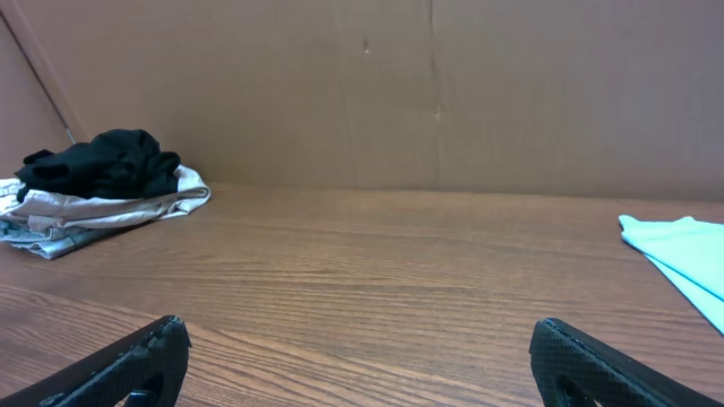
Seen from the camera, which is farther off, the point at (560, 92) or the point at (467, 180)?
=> The point at (467, 180)
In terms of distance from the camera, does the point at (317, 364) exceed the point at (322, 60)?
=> No
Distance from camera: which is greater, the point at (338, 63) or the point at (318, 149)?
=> The point at (318, 149)
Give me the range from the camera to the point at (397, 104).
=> ~23.3 inches
